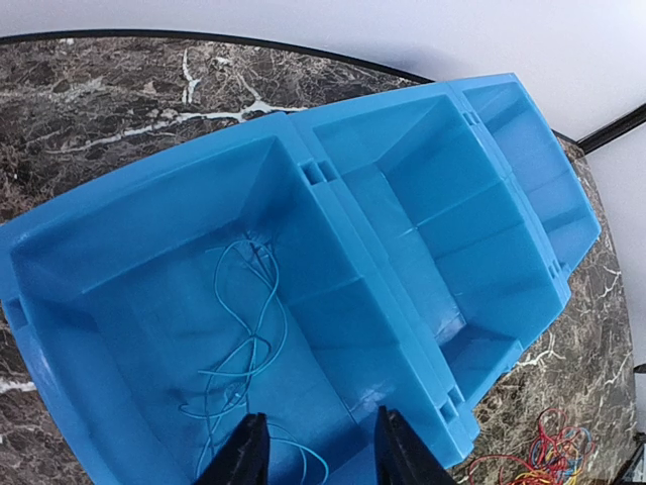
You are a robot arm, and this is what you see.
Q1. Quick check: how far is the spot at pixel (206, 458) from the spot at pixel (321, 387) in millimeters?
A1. 99 mm

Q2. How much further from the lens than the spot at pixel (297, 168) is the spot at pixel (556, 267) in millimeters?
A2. 74 mm

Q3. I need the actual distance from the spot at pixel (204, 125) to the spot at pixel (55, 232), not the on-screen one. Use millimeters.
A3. 188 mm

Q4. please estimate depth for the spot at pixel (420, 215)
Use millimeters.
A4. 311 mm

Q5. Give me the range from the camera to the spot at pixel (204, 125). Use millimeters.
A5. 275 mm

